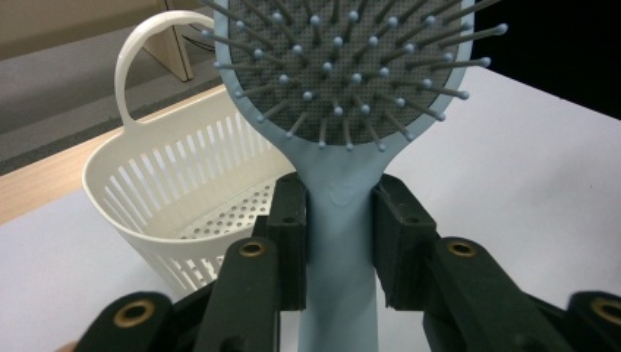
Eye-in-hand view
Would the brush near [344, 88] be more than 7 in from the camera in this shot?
no

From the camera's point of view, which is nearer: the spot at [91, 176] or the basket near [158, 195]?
the spot at [91, 176]

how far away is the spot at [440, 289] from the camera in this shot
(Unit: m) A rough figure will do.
about 0.07 m

